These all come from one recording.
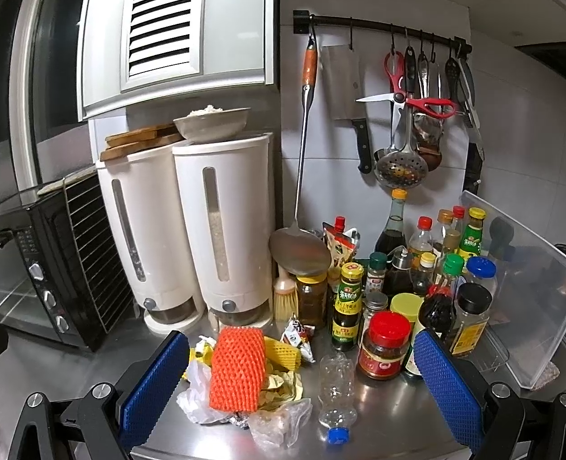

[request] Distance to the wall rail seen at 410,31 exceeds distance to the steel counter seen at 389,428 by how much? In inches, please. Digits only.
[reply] 3.5
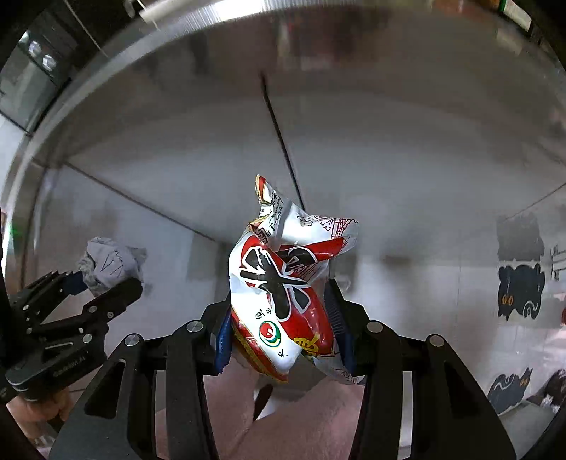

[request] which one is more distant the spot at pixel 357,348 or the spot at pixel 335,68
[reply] spot at pixel 335,68
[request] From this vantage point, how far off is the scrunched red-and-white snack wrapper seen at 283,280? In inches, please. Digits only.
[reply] 3.3
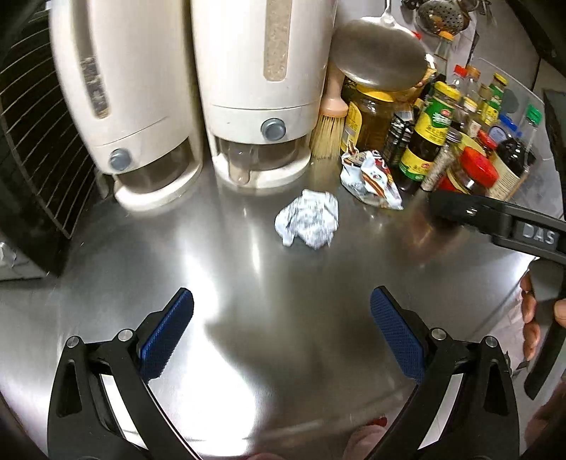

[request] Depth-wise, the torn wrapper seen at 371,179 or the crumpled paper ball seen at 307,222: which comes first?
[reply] crumpled paper ball
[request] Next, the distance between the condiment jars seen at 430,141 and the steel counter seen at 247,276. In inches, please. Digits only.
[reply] 11.3
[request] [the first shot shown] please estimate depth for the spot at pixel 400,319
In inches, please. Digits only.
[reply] 16.5
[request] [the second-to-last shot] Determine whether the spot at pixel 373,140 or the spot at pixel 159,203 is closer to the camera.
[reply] spot at pixel 373,140
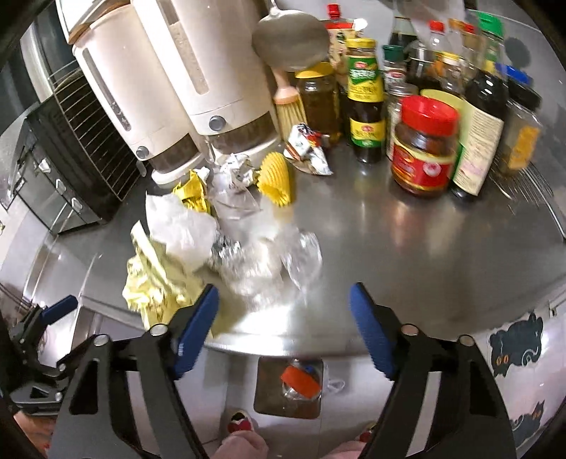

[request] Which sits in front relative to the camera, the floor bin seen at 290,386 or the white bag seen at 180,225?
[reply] white bag
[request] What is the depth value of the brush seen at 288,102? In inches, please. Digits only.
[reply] 12.6
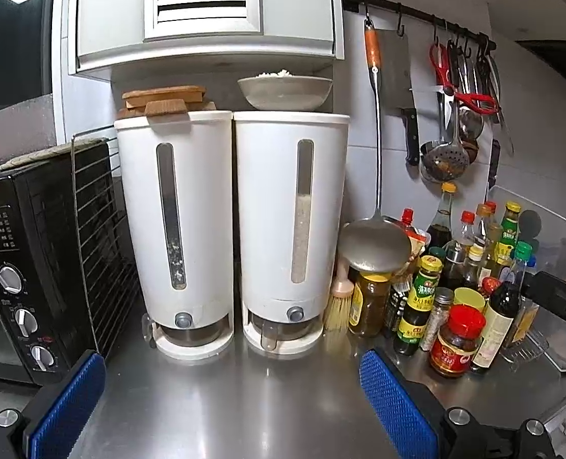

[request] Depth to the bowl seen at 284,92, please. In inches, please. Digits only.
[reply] 15.1
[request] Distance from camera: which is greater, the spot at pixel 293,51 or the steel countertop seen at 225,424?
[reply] spot at pixel 293,51
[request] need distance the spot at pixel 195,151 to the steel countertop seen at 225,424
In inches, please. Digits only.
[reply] 14.4
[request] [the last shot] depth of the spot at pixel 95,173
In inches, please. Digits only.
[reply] 15.9
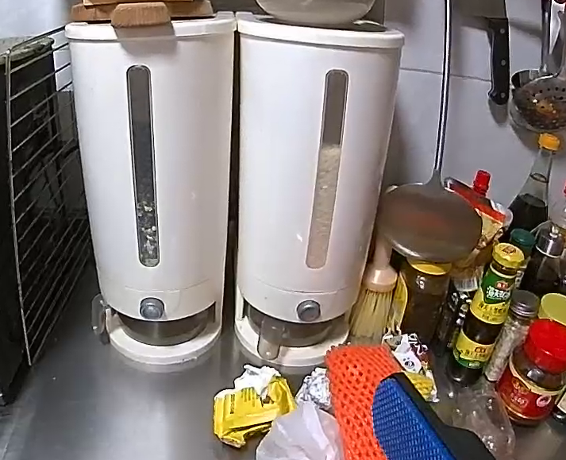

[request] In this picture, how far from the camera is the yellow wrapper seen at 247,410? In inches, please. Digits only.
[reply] 18.5
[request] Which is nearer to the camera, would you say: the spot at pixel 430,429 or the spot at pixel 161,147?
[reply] spot at pixel 430,429
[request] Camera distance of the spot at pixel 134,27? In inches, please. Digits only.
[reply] 14.5
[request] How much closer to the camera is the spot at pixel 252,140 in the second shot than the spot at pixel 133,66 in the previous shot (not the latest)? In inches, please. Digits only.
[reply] 9.7
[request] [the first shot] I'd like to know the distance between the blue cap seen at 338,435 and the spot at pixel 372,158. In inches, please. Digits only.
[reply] 20.5
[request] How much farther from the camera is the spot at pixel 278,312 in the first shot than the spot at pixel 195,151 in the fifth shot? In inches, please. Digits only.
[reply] 8.9
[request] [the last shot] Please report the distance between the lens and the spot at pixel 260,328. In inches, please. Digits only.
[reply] 23.7
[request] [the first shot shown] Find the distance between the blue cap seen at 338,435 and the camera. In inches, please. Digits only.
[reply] 11.8
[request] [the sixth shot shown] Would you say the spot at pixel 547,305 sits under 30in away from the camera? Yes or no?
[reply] Yes.
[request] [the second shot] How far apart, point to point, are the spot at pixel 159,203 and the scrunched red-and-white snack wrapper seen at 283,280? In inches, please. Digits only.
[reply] 16.8
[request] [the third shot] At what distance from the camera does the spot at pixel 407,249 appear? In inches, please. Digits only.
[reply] 9.6
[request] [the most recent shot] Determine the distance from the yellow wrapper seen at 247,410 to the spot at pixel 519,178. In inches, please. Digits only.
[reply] 21.0
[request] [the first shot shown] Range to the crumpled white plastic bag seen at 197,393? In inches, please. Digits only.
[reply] 13.1
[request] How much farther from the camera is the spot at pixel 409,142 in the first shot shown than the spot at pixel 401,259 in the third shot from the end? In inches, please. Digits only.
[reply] 11.5
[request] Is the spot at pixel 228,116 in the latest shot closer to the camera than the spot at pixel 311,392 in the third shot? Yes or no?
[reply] No.
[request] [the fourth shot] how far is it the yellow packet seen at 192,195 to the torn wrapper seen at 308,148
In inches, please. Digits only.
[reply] 6.7
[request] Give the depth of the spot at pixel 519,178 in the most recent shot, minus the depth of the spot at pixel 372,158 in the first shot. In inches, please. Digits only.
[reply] 5.5
